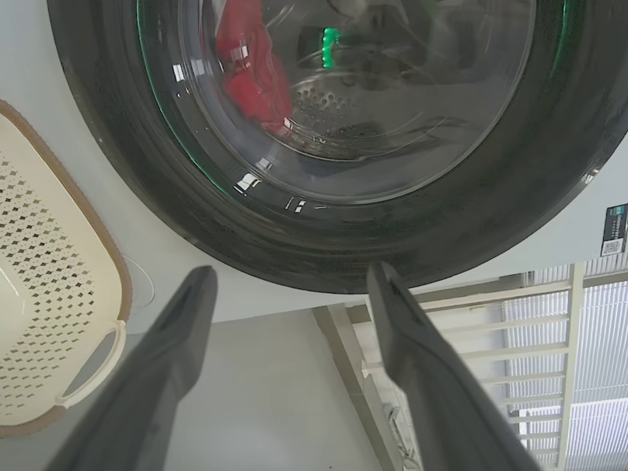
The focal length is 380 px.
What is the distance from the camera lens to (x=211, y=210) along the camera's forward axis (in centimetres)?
41.6

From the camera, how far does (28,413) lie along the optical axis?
35.2cm

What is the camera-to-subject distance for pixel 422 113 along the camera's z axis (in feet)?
1.33

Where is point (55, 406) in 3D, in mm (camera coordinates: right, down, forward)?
(-255, 169, 361)

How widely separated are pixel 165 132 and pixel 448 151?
0.29m

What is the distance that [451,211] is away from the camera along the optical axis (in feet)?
1.30

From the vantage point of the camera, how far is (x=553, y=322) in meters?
1.63

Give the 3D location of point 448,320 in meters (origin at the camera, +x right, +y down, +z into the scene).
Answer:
(0.609, 0.390, 1.745)

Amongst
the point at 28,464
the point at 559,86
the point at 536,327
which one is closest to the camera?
the point at 559,86

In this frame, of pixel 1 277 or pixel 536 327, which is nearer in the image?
pixel 1 277

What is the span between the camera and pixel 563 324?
165.5 cm

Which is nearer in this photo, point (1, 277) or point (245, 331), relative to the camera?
point (1, 277)

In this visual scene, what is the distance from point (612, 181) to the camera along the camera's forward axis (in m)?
0.36

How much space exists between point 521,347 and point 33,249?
6.237 feet

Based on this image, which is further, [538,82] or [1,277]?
[1,277]

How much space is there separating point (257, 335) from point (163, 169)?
0.87m

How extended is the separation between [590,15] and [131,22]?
38.4 cm

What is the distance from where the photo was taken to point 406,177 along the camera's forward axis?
1.361ft

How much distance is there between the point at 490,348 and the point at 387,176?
5.495ft

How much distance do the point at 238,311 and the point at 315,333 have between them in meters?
1.27

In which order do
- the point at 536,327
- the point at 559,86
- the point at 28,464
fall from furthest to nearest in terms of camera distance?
the point at 536,327 → the point at 28,464 → the point at 559,86

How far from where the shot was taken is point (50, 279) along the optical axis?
483 millimetres

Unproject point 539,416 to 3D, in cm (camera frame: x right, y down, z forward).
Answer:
(116.6, 94.4, 196.6)
